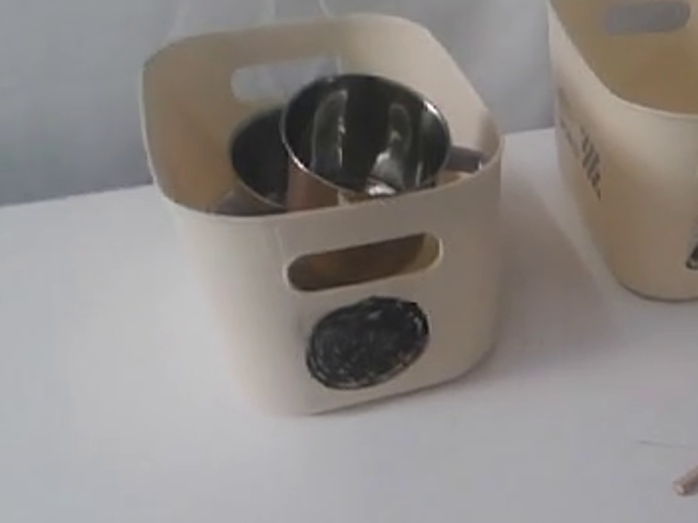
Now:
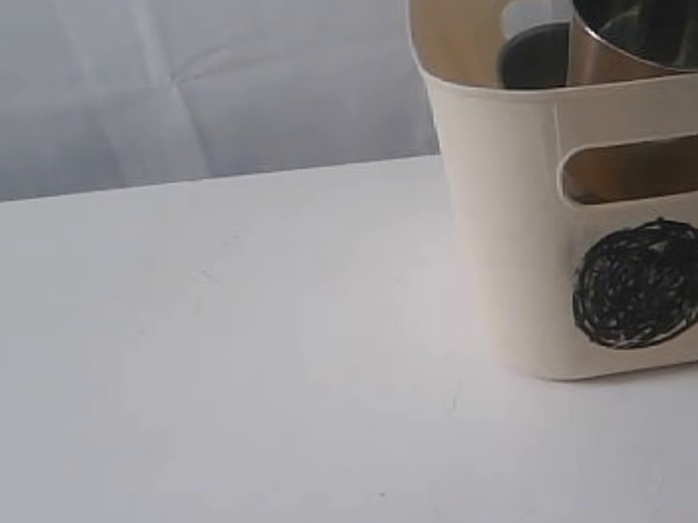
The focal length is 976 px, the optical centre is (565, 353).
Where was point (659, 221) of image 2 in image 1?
[372, 298]
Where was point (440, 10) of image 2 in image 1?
[172, 86]
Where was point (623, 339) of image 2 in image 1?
[352, 381]
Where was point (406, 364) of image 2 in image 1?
[169, 411]
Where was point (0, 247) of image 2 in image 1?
out of view
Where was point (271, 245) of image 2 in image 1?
[26, 290]
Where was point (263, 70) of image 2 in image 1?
out of view
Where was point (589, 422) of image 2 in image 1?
[330, 454]
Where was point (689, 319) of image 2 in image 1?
[404, 362]
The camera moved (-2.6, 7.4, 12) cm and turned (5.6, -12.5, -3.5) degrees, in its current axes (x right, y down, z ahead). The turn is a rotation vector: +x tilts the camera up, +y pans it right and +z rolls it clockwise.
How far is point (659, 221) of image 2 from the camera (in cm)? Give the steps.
Same point in image 1: (372, 298)
Lens distortion: small
With the camera's turn undone = (372, 298) rotated by (-5.6, 12.5, 3.5) degrees = (588, 389)
Disparity in y = 389 - 221 = 168 px
Pixels from centre = 389 - 353 = 36 px
Depth = (focal length * move down - pixels from centre * move ahead) / disparity = (976 * 7.4 - 36 * 12) / 168 = (7222.4 - 432) / 168 = 6790.4 / 168 = 40.4 cm
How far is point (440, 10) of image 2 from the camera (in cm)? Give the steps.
Same point in image 1: (172, 86)
Lens distortion: small
With the camera's turn undone = (172, 86) rotated by (-5.6, 12.5, 3.5) degrees = (421, 183)
Disparity in y = 183 - 10 = 173 px
Pixels from centre = 183 - 353 = -170 px
Depth = (focal length * move down - pixels from centre * move ahead) / disparity = (976 * 7.4 - (-170) * 12) / 173 = (7222.4 - (-2040)) / 173 = 9262.4 / 173 = 53.5 cm
